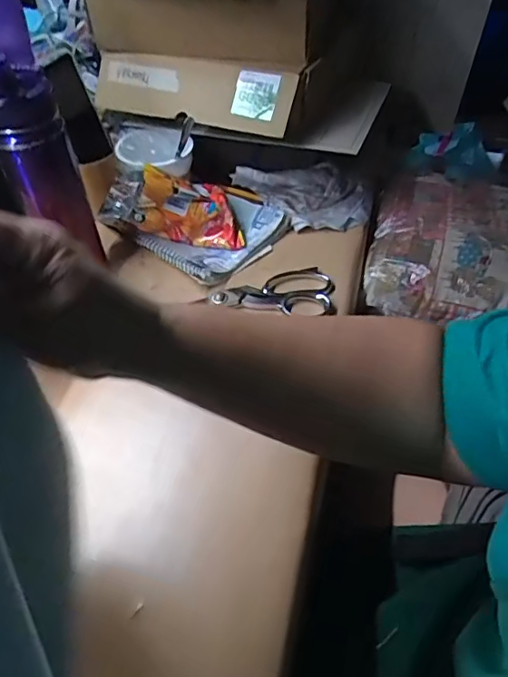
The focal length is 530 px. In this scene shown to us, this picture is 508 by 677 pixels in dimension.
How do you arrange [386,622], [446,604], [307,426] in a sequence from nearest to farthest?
[307,426], [446,604], [386,622]

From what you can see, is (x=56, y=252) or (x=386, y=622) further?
(x=386, y=622)

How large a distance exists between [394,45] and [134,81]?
449 millimetres

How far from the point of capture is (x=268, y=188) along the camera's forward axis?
2.195 feet

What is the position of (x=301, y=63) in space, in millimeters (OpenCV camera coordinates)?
(52, -299, 573)

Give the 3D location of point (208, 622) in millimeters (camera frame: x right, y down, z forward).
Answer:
(-32, 196, 365)

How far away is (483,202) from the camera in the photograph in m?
0.664

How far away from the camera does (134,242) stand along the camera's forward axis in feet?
2.076

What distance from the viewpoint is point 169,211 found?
0.602 meters

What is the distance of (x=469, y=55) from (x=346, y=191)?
0.420 m

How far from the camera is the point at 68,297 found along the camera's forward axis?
8.96 inches

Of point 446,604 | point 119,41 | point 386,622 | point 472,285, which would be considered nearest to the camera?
point 446,604

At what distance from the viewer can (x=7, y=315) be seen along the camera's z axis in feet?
0.717

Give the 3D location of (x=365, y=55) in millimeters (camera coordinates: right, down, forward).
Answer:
(194, -493, 922)

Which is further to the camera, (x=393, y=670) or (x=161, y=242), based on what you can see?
(x=161, y=242)

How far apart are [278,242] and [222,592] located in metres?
0.397

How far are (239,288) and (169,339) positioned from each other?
1.052 ft

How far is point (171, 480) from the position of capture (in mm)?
437

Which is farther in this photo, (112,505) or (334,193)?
(334,193)

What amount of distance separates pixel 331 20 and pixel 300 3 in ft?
1.107

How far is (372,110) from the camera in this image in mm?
643

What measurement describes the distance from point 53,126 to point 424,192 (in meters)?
0.452

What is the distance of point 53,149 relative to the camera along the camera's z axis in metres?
0.494
